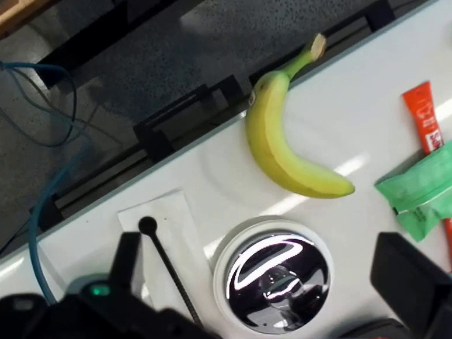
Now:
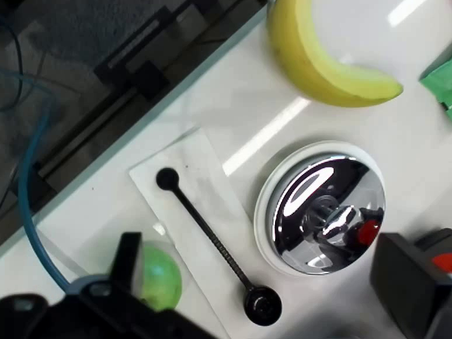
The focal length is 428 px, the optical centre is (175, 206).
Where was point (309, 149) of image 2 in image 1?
[269, 224]
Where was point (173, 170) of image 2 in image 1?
[153, 219]
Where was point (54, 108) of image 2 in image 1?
[95, 152]
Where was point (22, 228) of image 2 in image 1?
[27, 244]
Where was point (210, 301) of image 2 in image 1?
hidden
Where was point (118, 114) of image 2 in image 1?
[128, 168]
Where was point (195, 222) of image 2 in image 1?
[165, 266]
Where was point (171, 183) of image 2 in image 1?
[150, 230]
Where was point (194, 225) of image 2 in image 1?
[164, 267]
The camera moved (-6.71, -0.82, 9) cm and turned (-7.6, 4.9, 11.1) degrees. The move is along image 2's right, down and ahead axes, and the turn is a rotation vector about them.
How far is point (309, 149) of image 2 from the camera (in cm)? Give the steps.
In image 1: (269, 224)
Lens distortion: small
Without the rotation = (269, 224) rotated by (7.6, -4.9, -11.1) degrees = (228, 153)
Parallax in x = 228 - 309 = -81 px
Pixels from centre = 228 - 175 = 53 px
Depth = (focal length * move right - pixels from centre * move ahead) / parallax = (428 * (-6.71) - 53 * 9) / (-81) = (-2871.88 - 477) / (-81) = -3348.88 / (-81) = 41.3 cm
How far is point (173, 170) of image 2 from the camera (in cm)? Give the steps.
In image 1: (153, 219)
Lens distortion: small
Without the rotation = (153, 219) rotated by (7.6, -4.9, -11.1) degrees = (113, 170)
Parallax in x = 113 - 173 = -60 px
Pixels from centre = 113 - 175 = -62 px
Depth = (focal length * move right - pixels from centre * move ahead) / parallax = (428 * (-6.71) - (-62) * 9) / (-60) = (-2871.88 - (-558)) / (-60) = -2313.88 / (-60) = 38.6 cm
